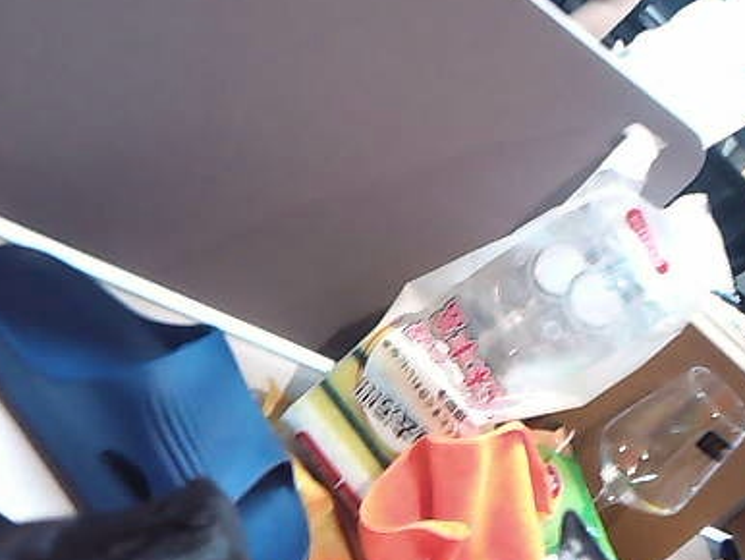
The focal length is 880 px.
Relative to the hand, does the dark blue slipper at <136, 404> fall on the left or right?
Left

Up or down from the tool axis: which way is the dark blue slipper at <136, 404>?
Down

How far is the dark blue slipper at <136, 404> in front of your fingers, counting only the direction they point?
Approximately 0.269 m

